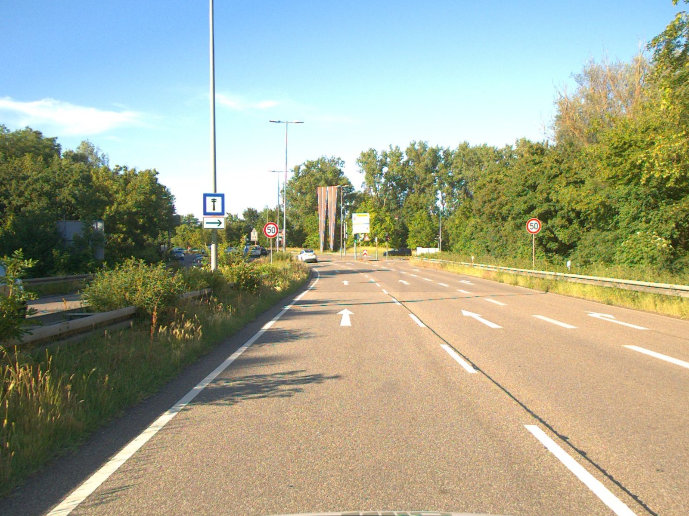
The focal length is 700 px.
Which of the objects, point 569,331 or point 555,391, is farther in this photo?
point 569,331

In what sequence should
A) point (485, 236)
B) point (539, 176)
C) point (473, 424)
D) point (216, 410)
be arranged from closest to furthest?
1. point (473, 424)
2. point (216, 410)
3. point (539, 176)
4. point (485, 236)

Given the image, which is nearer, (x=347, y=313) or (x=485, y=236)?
(x=347, y=313)

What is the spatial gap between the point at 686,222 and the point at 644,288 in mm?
12209

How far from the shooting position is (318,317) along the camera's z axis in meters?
17.1

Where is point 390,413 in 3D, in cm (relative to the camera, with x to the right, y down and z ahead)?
(46, 148, 691)

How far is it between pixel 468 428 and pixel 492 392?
1.76 meters

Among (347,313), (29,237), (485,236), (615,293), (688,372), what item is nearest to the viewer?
(688,372)

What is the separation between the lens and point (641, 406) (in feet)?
23.7

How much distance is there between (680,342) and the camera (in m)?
12.7

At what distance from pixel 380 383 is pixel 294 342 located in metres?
4.42

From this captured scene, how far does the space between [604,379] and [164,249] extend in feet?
225

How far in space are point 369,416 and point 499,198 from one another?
4843cm

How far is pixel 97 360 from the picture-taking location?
7822mm

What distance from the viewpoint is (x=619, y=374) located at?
9.13 metres

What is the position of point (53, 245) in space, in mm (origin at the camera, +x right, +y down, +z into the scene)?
(-16711, -691, 40305)

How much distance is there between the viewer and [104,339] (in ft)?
28.2

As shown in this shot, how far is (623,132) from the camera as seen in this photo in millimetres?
33667

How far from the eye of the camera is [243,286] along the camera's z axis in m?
20.2

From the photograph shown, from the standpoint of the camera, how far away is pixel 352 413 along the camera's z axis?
270 inches

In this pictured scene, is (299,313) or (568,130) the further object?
(568,130)

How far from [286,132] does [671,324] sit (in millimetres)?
35986

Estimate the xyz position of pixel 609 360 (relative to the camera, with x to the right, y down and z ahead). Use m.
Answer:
(4.00, 1.48, 10.42)
